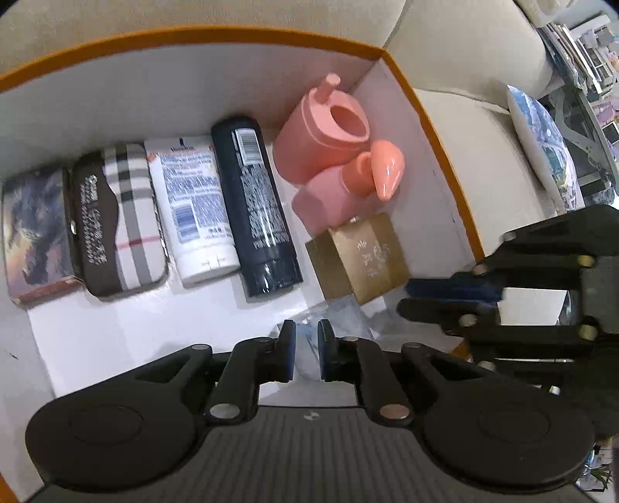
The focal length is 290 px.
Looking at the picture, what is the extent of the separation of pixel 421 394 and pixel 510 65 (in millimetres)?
778

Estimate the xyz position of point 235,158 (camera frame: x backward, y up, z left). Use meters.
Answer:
(-0.190, 0.071, 0.052)

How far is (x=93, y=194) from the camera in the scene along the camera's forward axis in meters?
0.148

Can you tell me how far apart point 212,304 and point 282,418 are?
14.4cm

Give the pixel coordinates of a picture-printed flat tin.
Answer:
[35,228]

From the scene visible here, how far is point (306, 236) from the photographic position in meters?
0.235

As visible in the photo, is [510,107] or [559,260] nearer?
[559,260]

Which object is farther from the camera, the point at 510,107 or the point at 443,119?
the point at 510,107

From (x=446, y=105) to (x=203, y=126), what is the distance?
46.1 centimetres

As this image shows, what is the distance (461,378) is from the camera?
73mm

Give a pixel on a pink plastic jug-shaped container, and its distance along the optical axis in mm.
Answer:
(310,143), 191 mm

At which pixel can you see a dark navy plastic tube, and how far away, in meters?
(255,209), 0.188 meters

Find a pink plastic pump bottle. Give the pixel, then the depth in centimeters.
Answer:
[333, 197], 19.5 centimeters

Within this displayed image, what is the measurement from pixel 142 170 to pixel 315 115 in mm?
123

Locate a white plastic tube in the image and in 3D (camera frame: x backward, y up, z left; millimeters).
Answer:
(194, 209), at (-175, 33, 74)

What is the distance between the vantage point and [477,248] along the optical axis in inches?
6.45

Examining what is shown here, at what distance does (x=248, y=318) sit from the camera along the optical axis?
200 mm

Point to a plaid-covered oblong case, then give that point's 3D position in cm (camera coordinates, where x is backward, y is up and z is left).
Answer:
(116, 217), at (-15.3, 2.7, 12.1)

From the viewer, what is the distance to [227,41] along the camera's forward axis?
0.120 meters

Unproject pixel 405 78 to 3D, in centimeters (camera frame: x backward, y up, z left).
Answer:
(-16.5, 12.5, -6.6)

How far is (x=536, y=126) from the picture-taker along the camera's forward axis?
454 mm

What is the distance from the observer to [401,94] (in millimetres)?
173

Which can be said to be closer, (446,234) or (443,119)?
(446,234)
